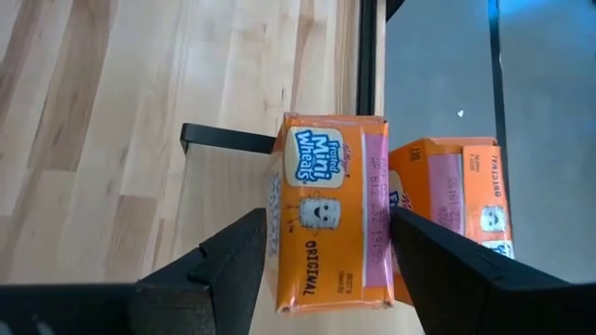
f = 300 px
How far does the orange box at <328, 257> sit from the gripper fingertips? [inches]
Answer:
0.6in
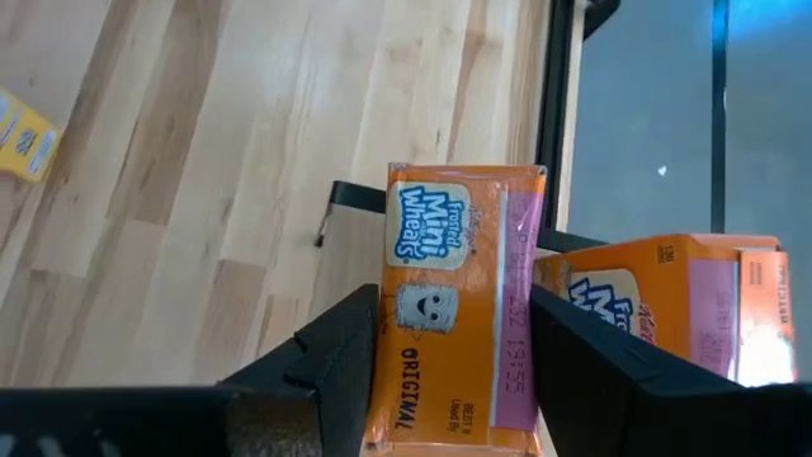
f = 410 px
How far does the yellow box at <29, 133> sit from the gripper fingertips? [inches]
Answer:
13.2in
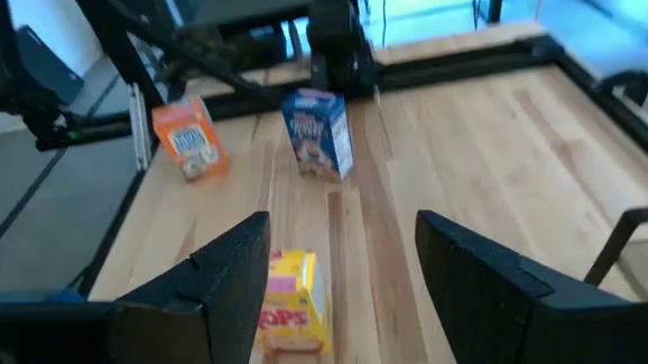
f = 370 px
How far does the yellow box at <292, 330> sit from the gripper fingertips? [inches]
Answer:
10.2in
